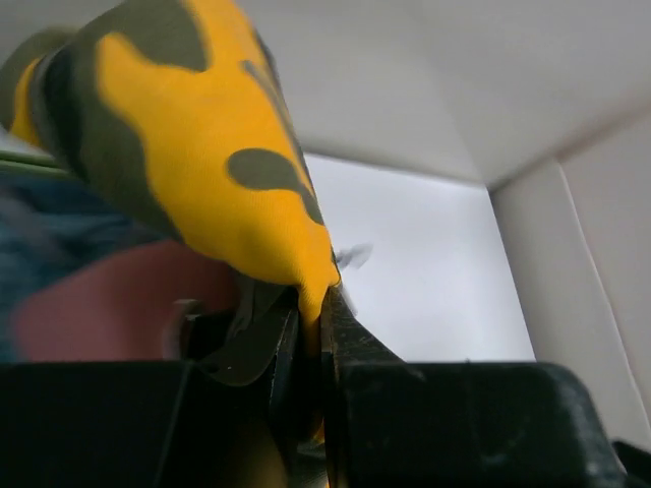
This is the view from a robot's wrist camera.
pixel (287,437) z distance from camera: 8.4 cm.
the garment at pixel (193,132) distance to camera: 14.4 cm.
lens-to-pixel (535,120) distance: 73.5 cm.
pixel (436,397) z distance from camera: 3.2 cm.
